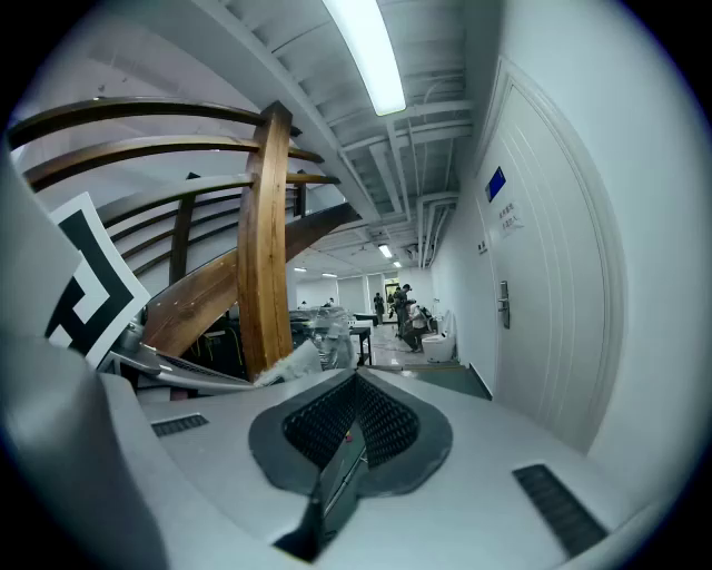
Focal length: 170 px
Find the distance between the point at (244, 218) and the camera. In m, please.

0.604

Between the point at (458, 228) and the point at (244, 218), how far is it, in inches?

92.8

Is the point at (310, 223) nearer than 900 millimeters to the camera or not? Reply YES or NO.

NO

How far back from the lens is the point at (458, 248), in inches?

85.0

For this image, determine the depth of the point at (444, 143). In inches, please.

48.9

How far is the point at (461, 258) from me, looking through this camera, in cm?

212.4

